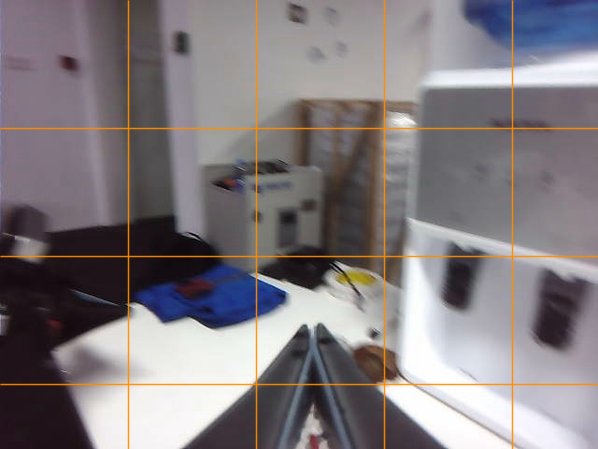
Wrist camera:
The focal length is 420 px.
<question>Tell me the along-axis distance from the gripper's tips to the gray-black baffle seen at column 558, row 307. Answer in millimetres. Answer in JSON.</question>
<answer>{"value_mm": 251}</answer>
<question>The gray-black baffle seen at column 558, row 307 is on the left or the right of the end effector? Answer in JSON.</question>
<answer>{"value": "right"}</answer>
